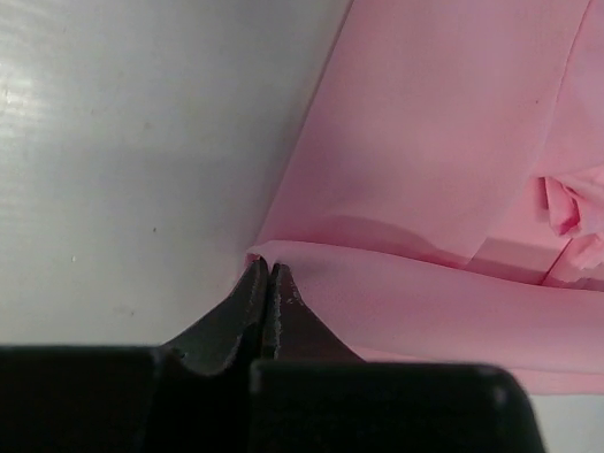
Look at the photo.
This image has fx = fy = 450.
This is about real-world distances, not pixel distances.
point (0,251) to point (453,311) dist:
17.8 centimetres
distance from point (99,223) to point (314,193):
7.7 centimetres
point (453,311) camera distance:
20.0 centimetres
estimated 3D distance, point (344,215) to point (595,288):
18.3 centimetres
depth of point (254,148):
15.5 centimetres
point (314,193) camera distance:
17.1 centimetres
